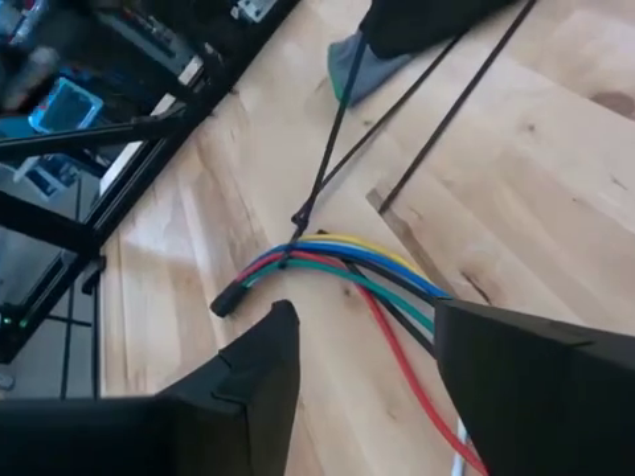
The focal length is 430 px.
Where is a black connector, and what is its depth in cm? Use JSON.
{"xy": [225, 303], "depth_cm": 36.1}
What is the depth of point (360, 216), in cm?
31.5
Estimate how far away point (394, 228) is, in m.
0.29
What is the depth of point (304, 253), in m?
0.33
